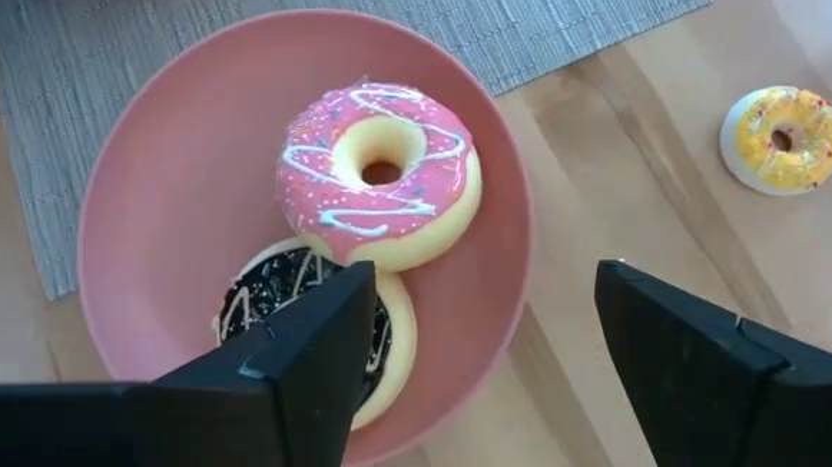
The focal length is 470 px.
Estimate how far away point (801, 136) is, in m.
0.20
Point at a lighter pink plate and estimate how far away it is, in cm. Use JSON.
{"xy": [182, 215], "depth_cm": 22.3}
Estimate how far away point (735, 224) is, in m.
0.21
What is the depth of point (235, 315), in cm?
18.6
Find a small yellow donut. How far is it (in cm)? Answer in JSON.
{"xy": [784, 129], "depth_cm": 20.9}
